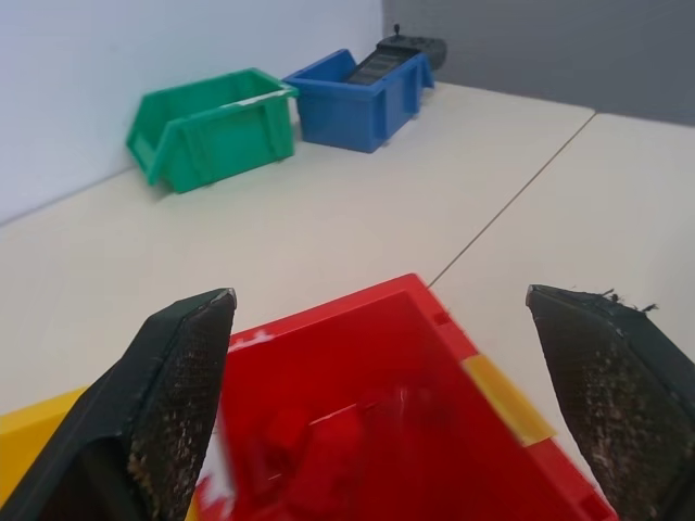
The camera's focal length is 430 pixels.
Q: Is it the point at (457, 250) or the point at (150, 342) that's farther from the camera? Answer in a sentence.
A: Comparing the point at (457, 250) with the point at (150, 342), the object at greater depth is the point at (457, 250).
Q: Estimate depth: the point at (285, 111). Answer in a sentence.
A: In camera coordinates, the point at (285, 111) has a depth of 49.7cm.
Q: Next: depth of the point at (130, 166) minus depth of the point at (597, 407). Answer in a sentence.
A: How much farther the point at (130, 166) is than the point at (597, 407) from the camera: 46.8cm.
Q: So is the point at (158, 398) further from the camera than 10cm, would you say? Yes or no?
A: No.
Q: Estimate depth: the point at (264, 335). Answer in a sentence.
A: The point at (264, 335) lies at roughly 19.4cm from the camera.
